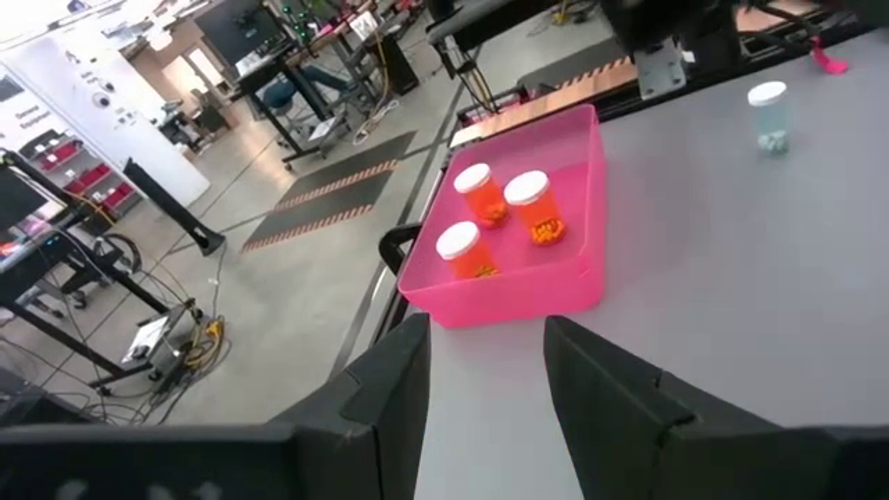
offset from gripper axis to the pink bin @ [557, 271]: right by 0.075 m, then down by 0.078 m
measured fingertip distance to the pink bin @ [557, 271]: 0.256 m
